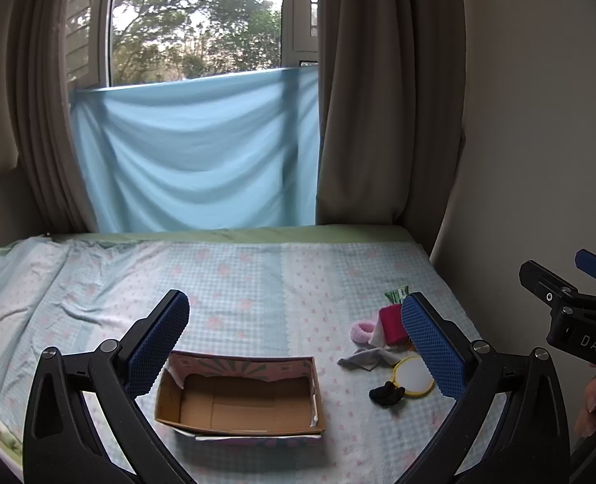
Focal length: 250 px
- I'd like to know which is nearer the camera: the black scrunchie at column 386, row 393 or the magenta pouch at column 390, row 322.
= black scrunchie
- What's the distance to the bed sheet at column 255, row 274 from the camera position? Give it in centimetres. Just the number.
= 81.2
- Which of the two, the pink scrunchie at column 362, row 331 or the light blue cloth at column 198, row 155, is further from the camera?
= light blue cloth
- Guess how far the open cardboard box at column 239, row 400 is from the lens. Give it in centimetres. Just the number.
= 47.8
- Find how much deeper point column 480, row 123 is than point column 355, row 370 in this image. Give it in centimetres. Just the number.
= 11.1
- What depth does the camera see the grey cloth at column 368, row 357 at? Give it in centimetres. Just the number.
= 54.7
